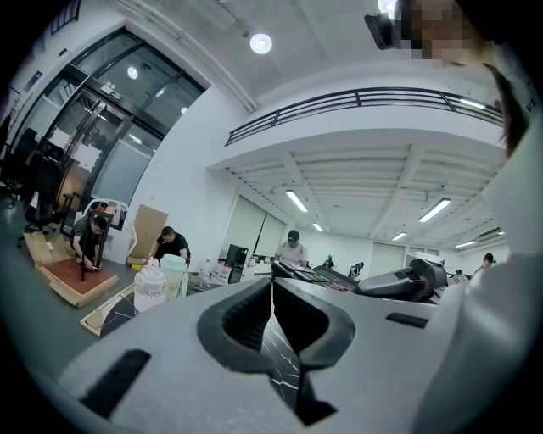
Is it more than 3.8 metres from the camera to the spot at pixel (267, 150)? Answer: no
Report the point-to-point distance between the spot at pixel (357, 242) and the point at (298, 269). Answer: 5.79 metres
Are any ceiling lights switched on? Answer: Yes, several are lit.
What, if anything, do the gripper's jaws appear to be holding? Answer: The gripper doesn't appear to be holding anything.
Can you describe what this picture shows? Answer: A fisheye view past a gripper shows a bright white workshop-like room with an upper-level railing, where several people are busy, including two low down at the left near flat boards and boxes.
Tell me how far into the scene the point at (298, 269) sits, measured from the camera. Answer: 0.14 metres
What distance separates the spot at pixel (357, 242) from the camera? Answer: 4.65 metres
